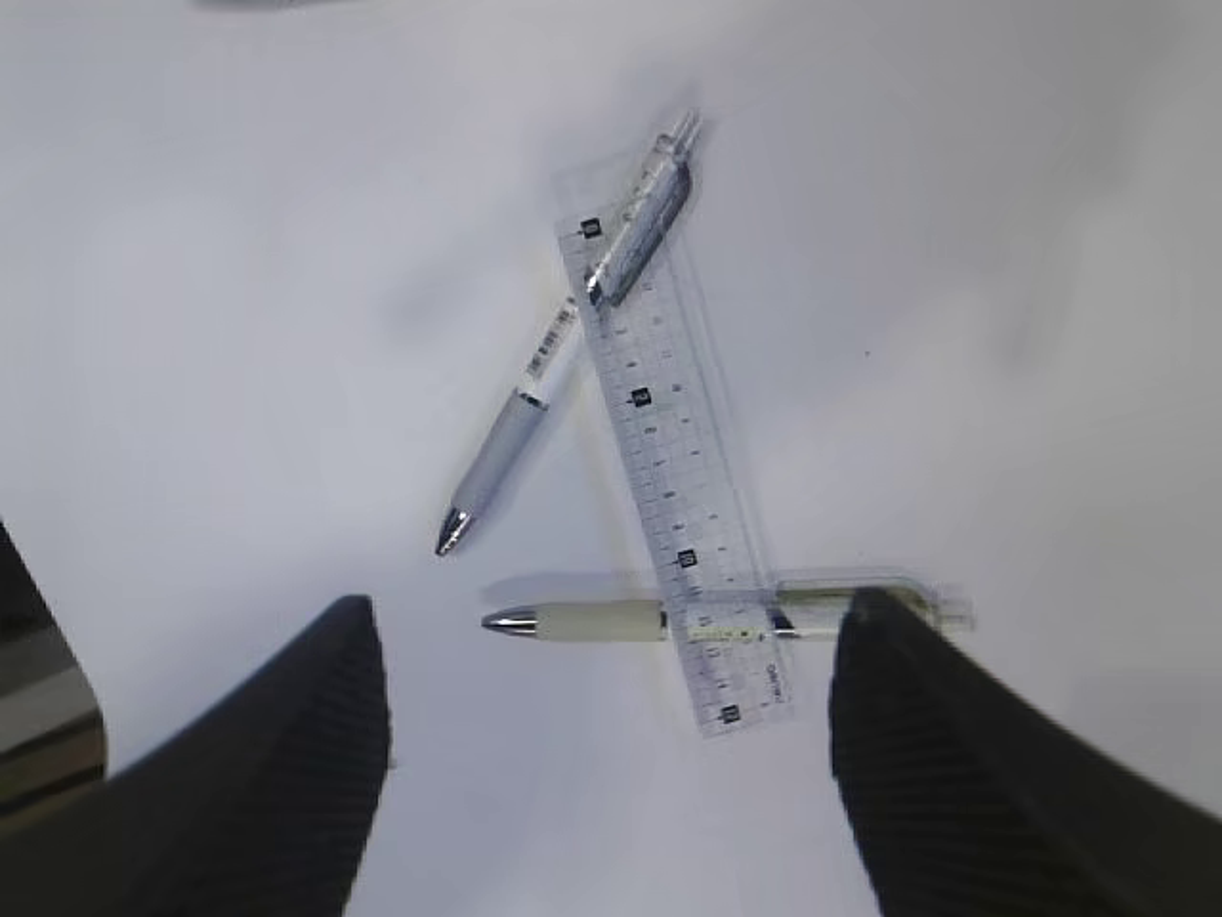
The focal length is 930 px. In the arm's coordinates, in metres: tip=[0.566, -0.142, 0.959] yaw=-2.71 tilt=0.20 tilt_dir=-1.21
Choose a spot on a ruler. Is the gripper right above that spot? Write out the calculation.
Ruler: at (642, 339)
Going straight down, the gripper lands at: (587, 385)
Error right in the picture: about 0.016 m
Error up in the picture: about 0.015 m
Picture right, in the arm's axes = (cos(yaw), sin(yaw)) = (cos(-2.71), sin(-2.71)) = (-0.908, -0.418)
Picture up, in the arm's axes = (-sin(yaw), cos(yaw)) = (0.418, -0.908)
Move = error right * picture right + error up * picture up = 0.016 * (-0.908, -0.418) + 0.015 * (0.418, -0.908) = (-0.008, -0.020) m
New position = tip + move = (0.566, -0.142) + (-0.008, -0.020) = (0.558, -0.162) m
Length of the move = sqrt((-0.008)^2 + (-0.020)^2) = 0.022 m
Lined up (within 0.02 m)? 0.022 >= 0.02, so no
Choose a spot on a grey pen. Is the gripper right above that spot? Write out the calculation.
Grey pen: at (655, 199)
Going straight down, the gripper lands at: (587, 385)
Error right in the picture: about 0.019 m
Error up in the picture: about 0.054 m
Picture right, in the arm's axes = (cos(yaw), sin(yaw)) = (cos(-2.71), sin(-2.71)) = (-0.908, -0.418)
Picture up, in the arm's axes = (-sin(yaw), cos(yaw)) = (0.418, -0.908)
Move = error right * picture right + error up * picture up = 0.019 * (-0.908, -0.418) + 0.054 * (0.418, -0.908) = (0.005, -0.057) m
New position = tip + move = (0.566, -0.142) + (0.005, -0.057) = (0.571, -0.199) m
Length of the move = sqrt(0.005^2 + (-0.057)^2) = 0.057 m
Lined up (within 0.02 m)? 0.057 >= 0.02, so no
